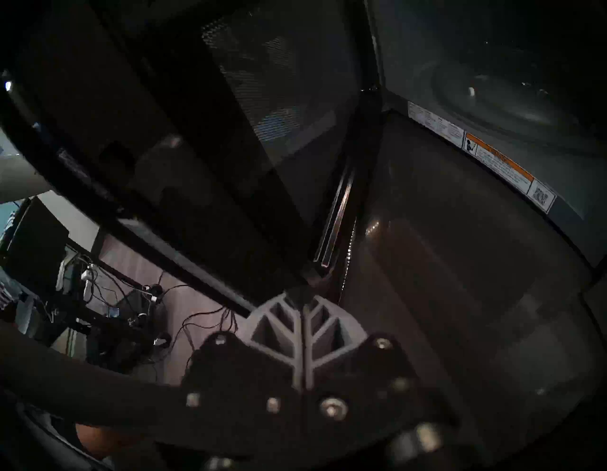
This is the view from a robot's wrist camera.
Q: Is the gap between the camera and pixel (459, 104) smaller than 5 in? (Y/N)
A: N
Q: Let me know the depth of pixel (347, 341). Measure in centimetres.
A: 8 cm
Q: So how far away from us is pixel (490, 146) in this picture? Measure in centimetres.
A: 23 cm
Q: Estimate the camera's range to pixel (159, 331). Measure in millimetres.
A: 1320 mm
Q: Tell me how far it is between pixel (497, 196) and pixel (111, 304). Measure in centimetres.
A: 209 cm
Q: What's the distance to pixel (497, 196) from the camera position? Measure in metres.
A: 0.24 m
